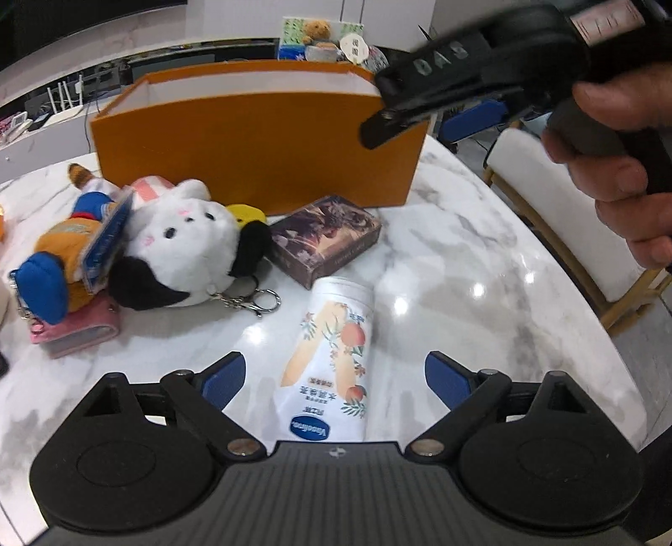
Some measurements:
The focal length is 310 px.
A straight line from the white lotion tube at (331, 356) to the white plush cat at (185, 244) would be 0.105 m long.
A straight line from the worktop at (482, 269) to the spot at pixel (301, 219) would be 0.172 m long.
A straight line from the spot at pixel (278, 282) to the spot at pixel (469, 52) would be 0.193 m long.
